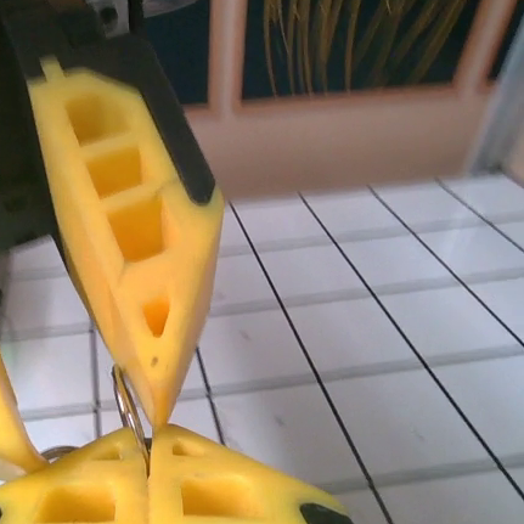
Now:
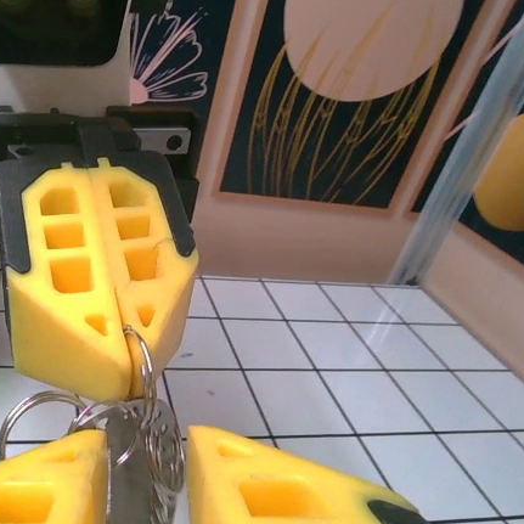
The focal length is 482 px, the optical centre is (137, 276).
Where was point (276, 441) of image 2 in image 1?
[324, 385]
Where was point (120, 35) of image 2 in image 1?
moved
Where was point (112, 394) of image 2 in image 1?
moved
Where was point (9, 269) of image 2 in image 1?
moved
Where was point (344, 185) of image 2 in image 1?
[397, 65]
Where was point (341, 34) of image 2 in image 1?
out of view
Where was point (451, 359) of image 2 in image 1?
out of view
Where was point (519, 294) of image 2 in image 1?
out of view
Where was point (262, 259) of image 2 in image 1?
[304, 174]
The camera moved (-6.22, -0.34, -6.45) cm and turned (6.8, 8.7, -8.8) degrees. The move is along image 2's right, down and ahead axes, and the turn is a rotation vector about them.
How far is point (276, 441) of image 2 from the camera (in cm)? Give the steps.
In image 1: (324, 385)
Lens distortion: small
With the camera's turn undone = (324, 385) rotated by (-6.8, -8.7, 8.8) degrees = (227, 463)
Parallax in x = 227 - 276 = -49 px
Pixels from centre = 227 - 137 = 90 px
Depth = (focal length * move right - pixels from centre * move ahead) / parallax = (482 * (-6.22) - 90 * (-6.45)) / (-49) = (-2998.04 - (-580.5)) / (-49) = -2417.54 / (-49) = 49.3 cm
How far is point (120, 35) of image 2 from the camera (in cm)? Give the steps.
In image 1: it moved, so can't triangulate
Estimated depth ~ 14.4 cm
